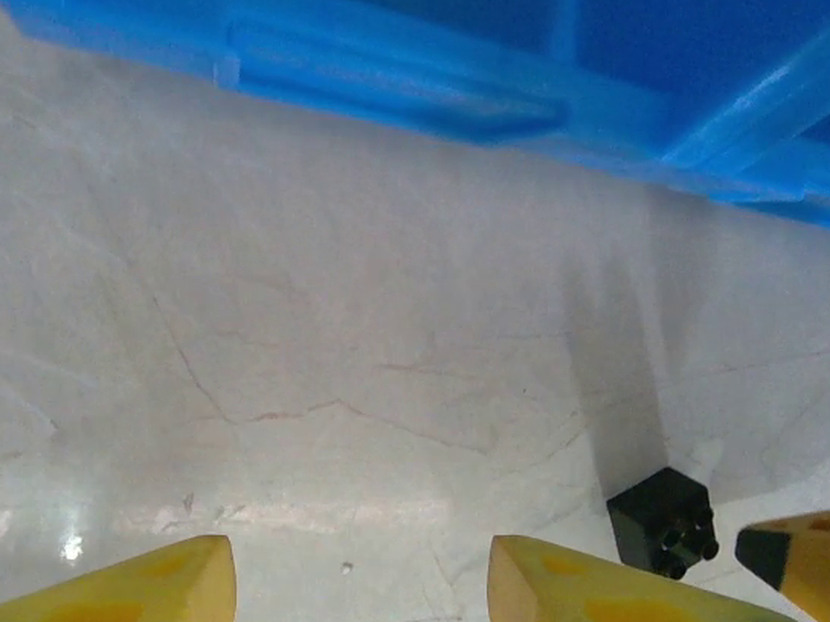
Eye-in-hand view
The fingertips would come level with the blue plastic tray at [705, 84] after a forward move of 7.4 centimeters.
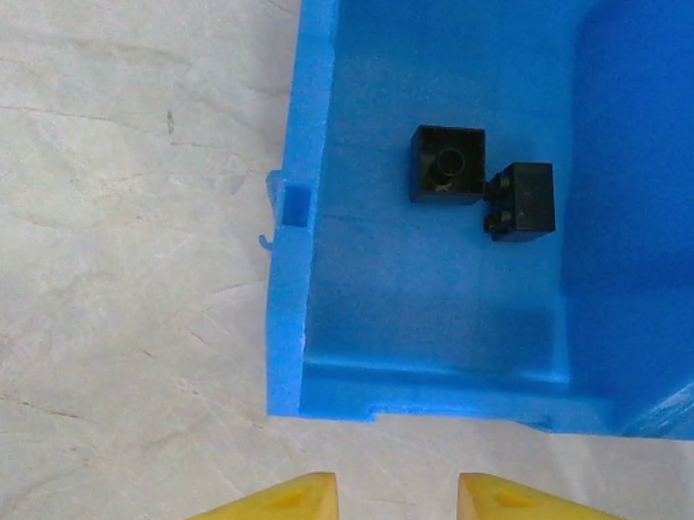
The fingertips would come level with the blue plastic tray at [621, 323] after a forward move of 12.5 centimeters.
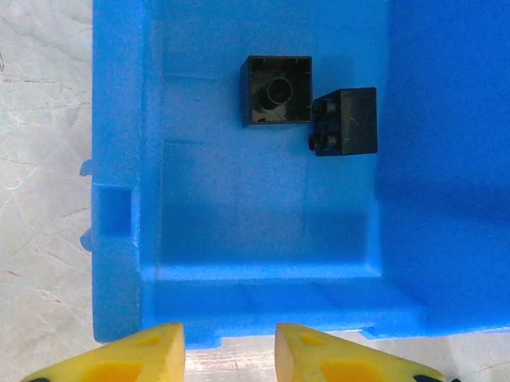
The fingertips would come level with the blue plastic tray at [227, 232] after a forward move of 10.1 centimeters.
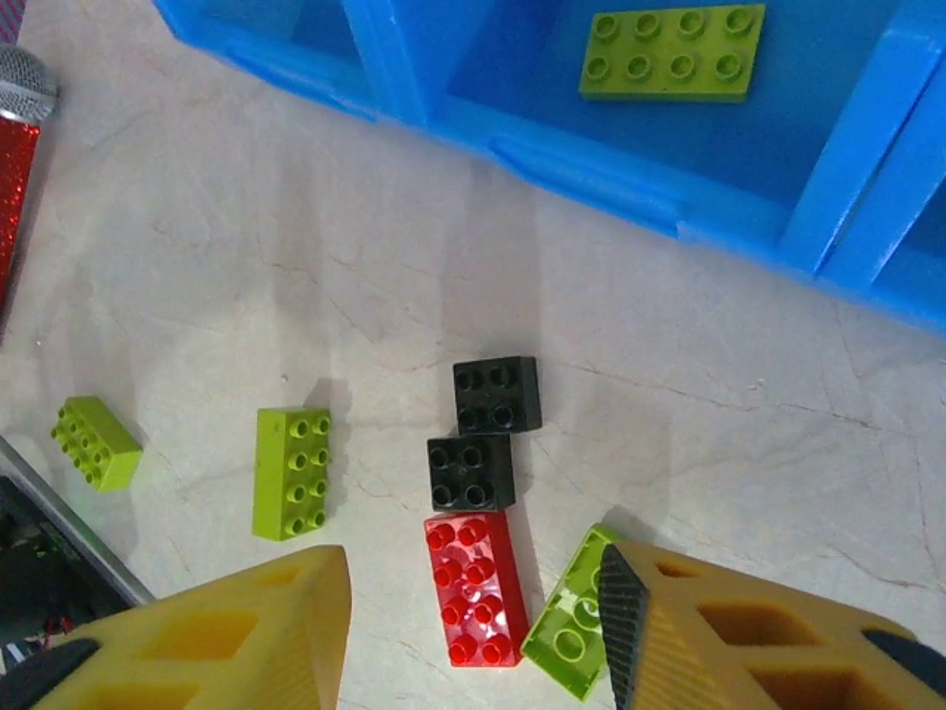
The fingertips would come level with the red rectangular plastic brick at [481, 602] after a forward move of 10.5 centimeters.
